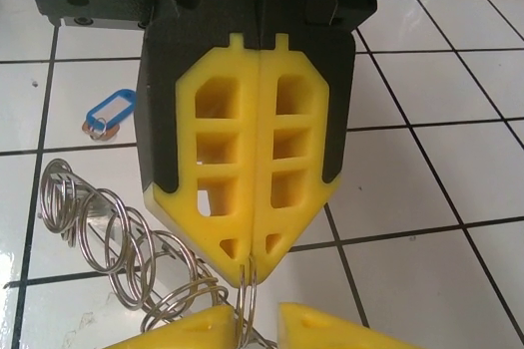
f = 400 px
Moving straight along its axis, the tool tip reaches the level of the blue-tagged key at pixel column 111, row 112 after 23 cm.
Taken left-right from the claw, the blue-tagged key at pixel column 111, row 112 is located 11 cm left.
